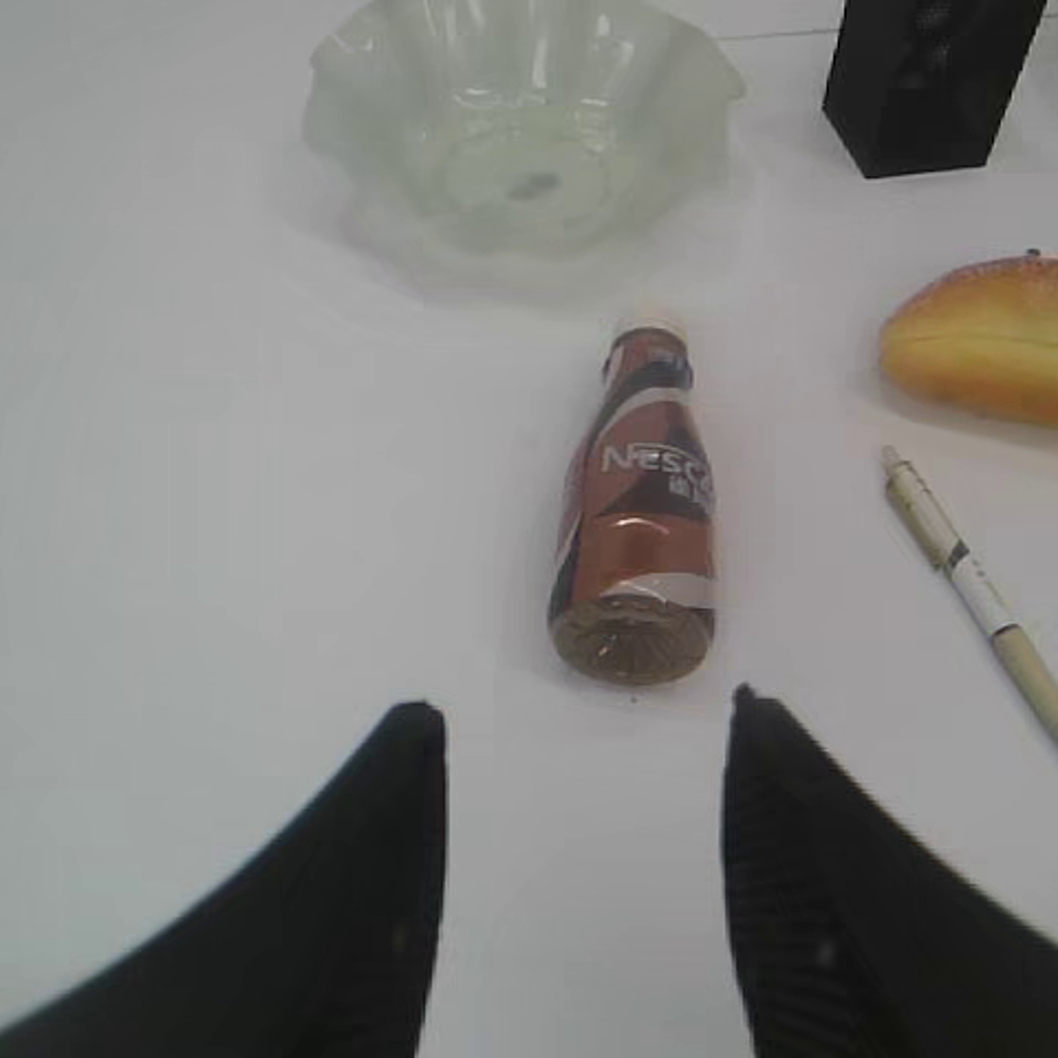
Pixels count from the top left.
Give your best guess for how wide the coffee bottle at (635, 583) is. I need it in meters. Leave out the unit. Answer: 0.05
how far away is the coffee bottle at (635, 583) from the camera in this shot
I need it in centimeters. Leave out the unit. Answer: 35
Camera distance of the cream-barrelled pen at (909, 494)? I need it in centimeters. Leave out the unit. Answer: 44
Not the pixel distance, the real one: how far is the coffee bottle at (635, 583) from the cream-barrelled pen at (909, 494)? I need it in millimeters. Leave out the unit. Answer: 150
